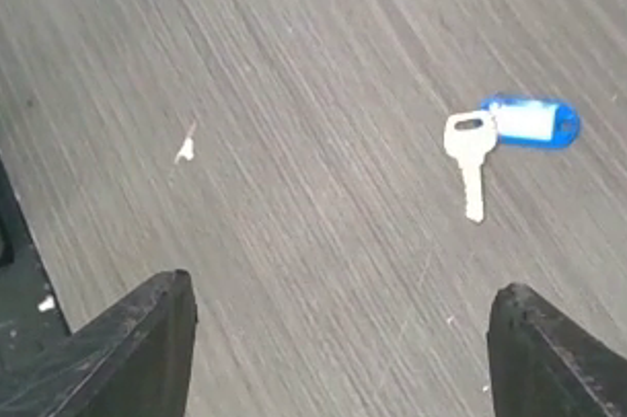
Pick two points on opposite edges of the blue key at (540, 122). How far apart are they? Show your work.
True span: about 3.8 cm
Endpoints: (497, 118), (579, 127)
Span in the image = sqrt((579 - 497)^2 + (127 - 118)^2) = 82 px
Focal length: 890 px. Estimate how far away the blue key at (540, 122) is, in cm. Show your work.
Depth = focal length * true span / span in the image = 890 * 3.8 / 82 = 41.2 cm
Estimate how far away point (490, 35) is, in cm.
43.8
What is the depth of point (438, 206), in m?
0.42
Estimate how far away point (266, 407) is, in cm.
42.0
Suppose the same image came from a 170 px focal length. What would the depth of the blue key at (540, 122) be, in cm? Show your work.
Depth = focal length * true span / span in the image = 170 * 3.8 / 82 = 7.9 cm
